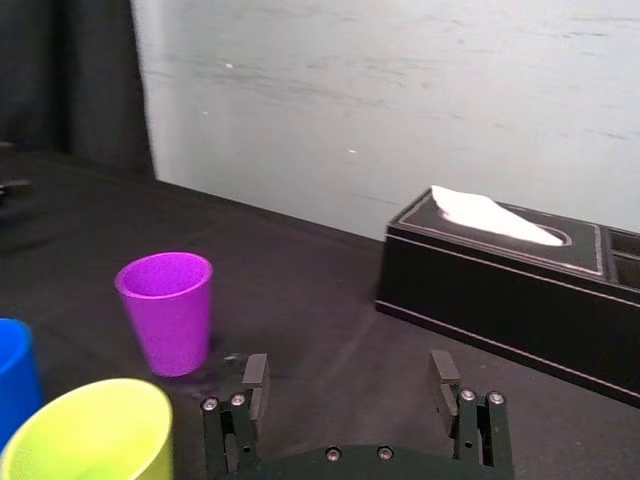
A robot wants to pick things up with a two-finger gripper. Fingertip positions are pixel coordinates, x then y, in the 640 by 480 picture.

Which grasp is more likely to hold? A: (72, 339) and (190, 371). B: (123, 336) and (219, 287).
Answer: B

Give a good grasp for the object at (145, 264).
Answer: [[108, 317], [226, 295]]

